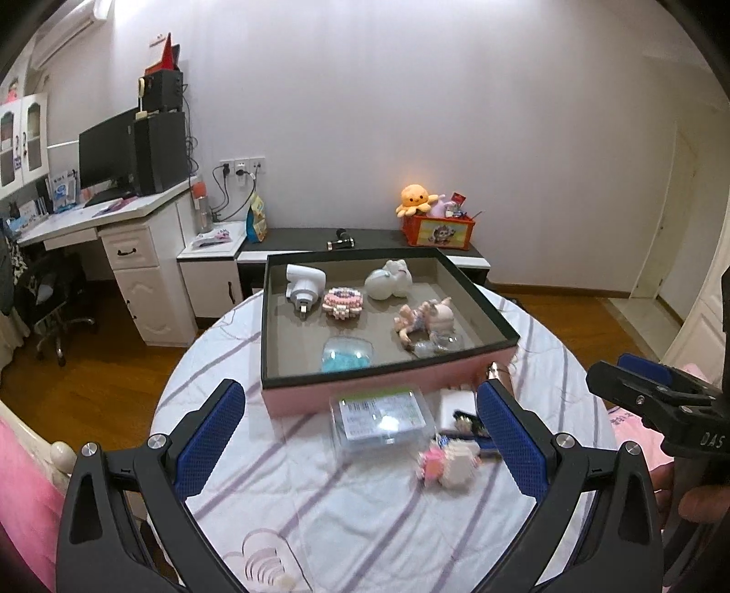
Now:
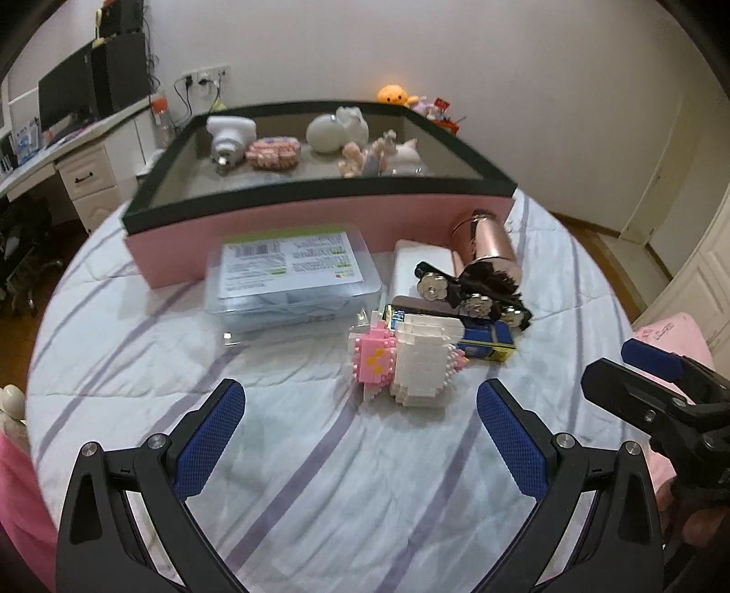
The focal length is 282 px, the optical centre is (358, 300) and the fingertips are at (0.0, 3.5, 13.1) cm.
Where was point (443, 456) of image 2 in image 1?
[468, 512]
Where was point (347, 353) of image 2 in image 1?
[416, 463]
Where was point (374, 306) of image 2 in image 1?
[430, 436]
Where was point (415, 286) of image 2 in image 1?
[453, 423]
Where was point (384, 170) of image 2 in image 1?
[428, 328]
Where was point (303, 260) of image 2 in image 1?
[390, 413]
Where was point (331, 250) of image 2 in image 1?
[406, 405]
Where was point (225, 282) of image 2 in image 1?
[347, 429]
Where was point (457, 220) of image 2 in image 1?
[478, 370]
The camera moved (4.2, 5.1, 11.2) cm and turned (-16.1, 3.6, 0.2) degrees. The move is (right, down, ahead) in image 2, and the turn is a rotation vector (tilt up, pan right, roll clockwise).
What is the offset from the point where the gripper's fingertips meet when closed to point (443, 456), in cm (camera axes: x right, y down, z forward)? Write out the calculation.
In image 1: (468, 512)
Lens distortion: too large to triangulate
Estimated depth ≈ 11.3 cm
Right of the camera ≈ 4.0 cm
Down from the camera ≈ 7.3 cm
From the fingertips = (right, down, depth) - fingertips = (4.0, 7.3, 11.3) - (0.0, 3.5, 13.1) = (4.0, 3.8, -1.8) cm
Would the fingertips close on that exact spot? no
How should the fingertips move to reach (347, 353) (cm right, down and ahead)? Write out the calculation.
In image 1: (416, 463)
Lens distortion: too large to triangulate
Estimated depth ≈ 14.5 cm
Right of the camera = (x - centre x) * depth / focal length = (347 - 358) * 14.5 / 282 = -0.6 cm
Down from the camera = (y - centre y) * depth / focal length = (353 - 300) * 14.5 / 282 = 2.7 cm
From the fingertips = (right, down, depth) - fingertips = (-0.6, 2.7, 14.5) - (0.0, 3.5, 13.1) = (-0.6, -0.8, 1.4) cm
Would the fingertips close on that exact spot? no
